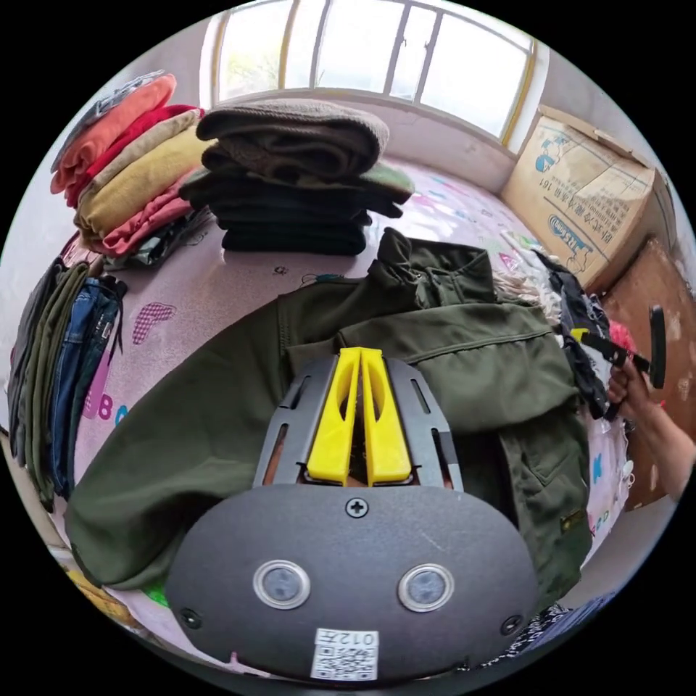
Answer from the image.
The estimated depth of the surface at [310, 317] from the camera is 26 cm.
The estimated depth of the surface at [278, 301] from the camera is 25 cm.
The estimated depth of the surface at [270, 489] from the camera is 5 cm.
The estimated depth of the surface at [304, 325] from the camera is 25 cm.
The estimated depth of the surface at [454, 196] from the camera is 81 cm.
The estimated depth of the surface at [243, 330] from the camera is 23 cm.
